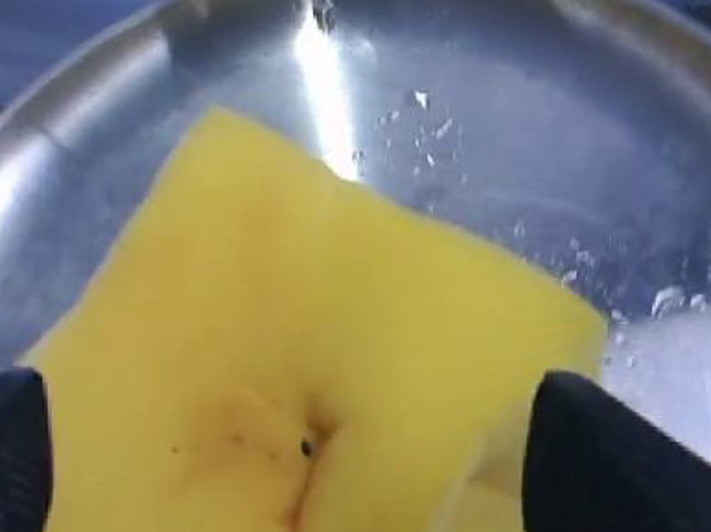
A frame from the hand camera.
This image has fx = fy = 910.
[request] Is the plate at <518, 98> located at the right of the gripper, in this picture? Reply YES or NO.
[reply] YES
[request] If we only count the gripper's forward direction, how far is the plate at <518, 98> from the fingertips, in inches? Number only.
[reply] 6.2
